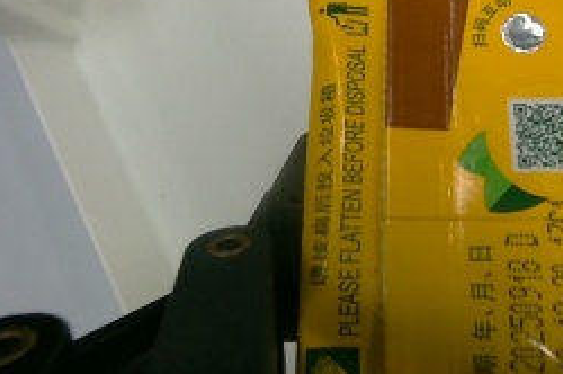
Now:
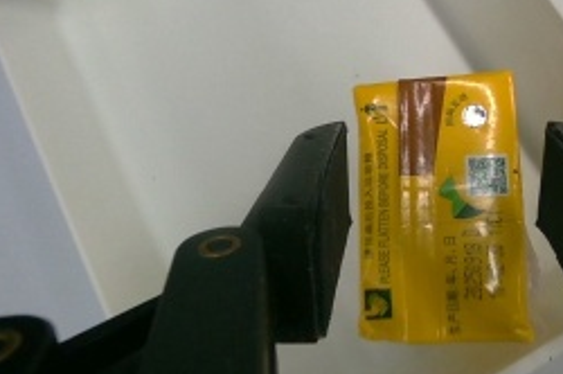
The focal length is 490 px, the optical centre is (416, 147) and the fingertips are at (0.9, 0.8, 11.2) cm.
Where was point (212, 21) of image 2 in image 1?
[213, 54]
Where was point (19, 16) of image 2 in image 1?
[43, 54]
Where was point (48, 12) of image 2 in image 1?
[68, 49]
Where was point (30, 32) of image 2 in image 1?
[53, 67]
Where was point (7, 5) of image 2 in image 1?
[34, 45]
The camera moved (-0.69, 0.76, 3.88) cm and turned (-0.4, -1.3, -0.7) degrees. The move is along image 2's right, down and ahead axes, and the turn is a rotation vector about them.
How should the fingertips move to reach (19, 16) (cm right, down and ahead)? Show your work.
Same point in image 1: (43, 54)
Lens distortion: small
Without the rotation = (43, 54) rotated by (0.4, 1.3, 0.7) degrees = (61, 48)
Disparity in x = 61 - 19 = 42 px
Pixels from centre = 61 - 416 = -355 px
Depth = (focal length * move right - pixels from centre * move ahead) / disparity = (490 * (-0.69) - (-355) * 3.88) / 42 = (-338.1 - (-1377.4)) / 42 = 1039.3 / 42 = 24.7 cm
Right of the camera ≈ -20.2 cm
Down from the camera ≈ -6.7 cm
Offset = (right, down, depth) - fingertips = (-20.2, -6.7, 24.7) - (0.9, 0.8, 11.2) = (-21.1, -7.5, 13.5) cm
Is that point where the fingertips would close? no
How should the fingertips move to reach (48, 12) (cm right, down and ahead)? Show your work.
Same point in image 1: (68, 49)
Lens distortion: small
Without the rotation = (68, 49) rotated by (0.4, 1.3, 0.7) degrees = (85, 43)
Disparity in x = 85 - 48 = 37 px
Pixels from centre = 85 - 416 = -331 px
Depth = (focal length * move right - pixels from centre * move ahead) / disparity = (490 * (-0.69) - (-331) * 3.88) / 37 = (-338.1 - (-1284.28)) / 37 = 946.18 / 37 = 25.6 cm
Right of the camera ≈ -19.5 cm
Down from the camera ≈ -7.1 cm
Offset = (right, down, depth) - fingertips = (-19.5, -7.1, 25.6) - (0.9, 0.8, 11.2) = (-20.4, -7.9, 14.4) cm
Is that point where the fingertips would close? no
